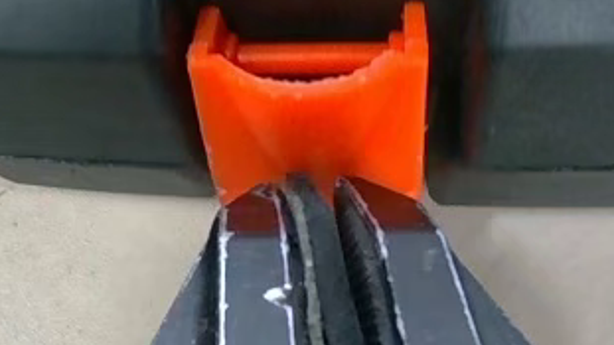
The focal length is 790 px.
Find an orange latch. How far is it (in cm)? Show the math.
Position in the image: (328, 113)
Opposite edges: (197, 104), (426, 100)
Size in pixels = √((426 − 197)² + (104 − 100)²) = 229 px
True size ≈ 2.5 cm
Depth = focal length × true size ÷ size in pixels = 790 × 2.5 ÷ 229 = 8.6 cm
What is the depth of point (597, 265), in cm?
11.5
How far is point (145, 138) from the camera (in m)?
0.097
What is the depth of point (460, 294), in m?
0.070
